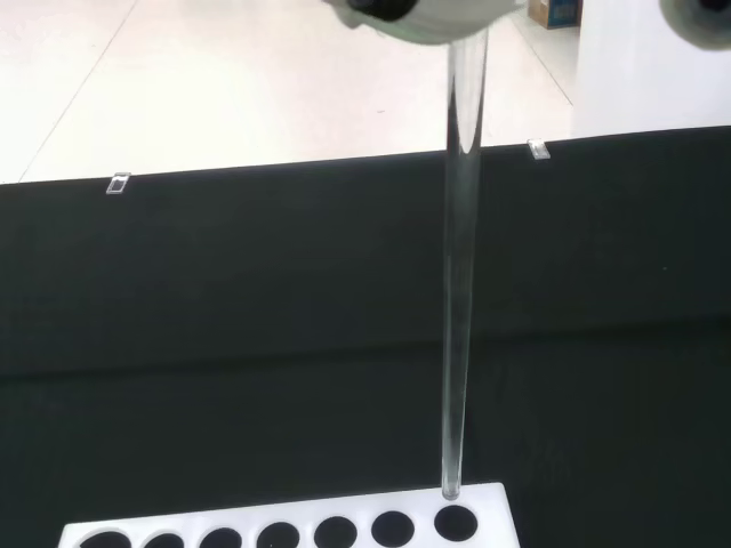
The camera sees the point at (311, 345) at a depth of 24 inches.
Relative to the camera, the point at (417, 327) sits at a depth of 24 inches.
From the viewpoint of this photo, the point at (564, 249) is 27 inches away.
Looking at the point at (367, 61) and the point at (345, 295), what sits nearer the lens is the point at (345, 295).
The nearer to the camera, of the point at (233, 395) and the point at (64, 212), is the point at (233, 395).
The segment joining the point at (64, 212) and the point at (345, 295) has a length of 15 inches.
